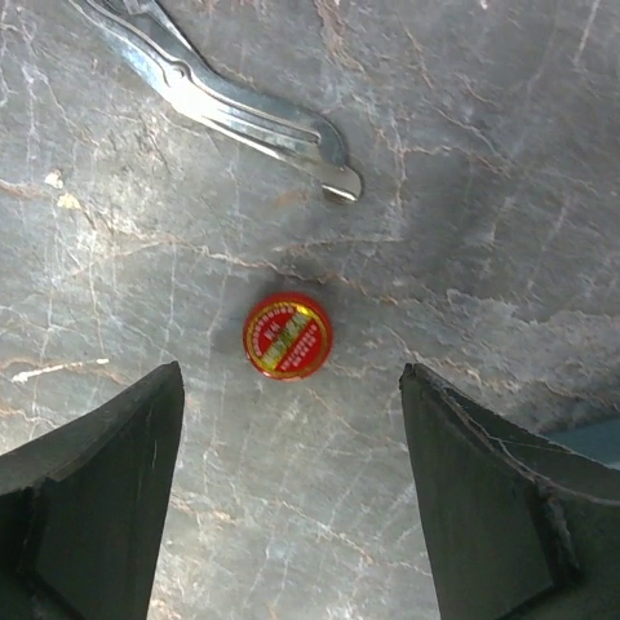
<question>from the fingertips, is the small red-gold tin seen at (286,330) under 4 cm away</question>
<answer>yes</answer>
